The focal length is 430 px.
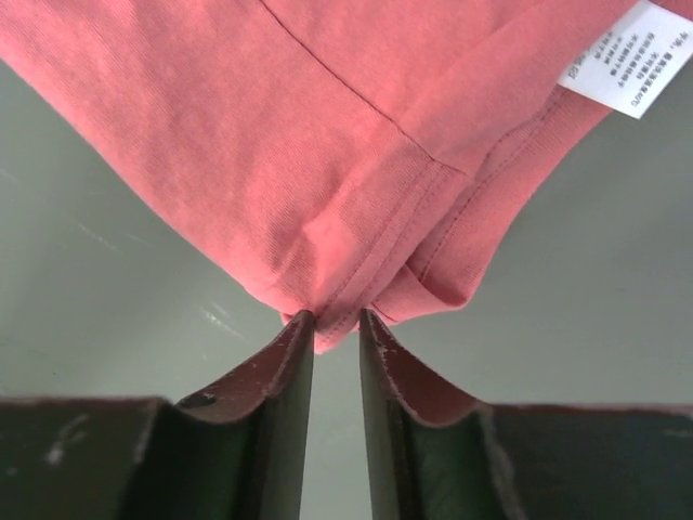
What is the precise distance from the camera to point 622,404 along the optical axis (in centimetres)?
20.0

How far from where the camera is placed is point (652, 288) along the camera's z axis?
6.50 inches

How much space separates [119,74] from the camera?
0.13m

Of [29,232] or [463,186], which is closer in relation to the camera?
[463,186]

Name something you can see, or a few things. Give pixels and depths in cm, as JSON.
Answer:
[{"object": "white label", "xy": [633, 56], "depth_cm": 11.7}]

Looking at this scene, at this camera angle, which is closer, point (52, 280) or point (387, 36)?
point (387, 36)

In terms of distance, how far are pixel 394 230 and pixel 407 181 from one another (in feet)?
0.05

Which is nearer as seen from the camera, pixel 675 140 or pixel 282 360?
pixel 282 360

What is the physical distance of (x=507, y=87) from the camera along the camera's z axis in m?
0.12

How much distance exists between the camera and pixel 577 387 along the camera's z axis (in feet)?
0.65

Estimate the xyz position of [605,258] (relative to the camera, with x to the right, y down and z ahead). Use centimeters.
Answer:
(9.9, -0.2, 16.0)

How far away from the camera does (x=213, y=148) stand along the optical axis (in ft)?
0.45

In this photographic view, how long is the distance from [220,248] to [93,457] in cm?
12.2

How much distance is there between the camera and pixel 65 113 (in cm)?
13.4

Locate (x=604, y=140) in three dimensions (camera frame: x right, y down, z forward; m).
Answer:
(0.084, -0.040, 0.137)

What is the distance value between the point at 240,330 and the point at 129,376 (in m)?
0.07

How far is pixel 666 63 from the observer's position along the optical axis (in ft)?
0.39
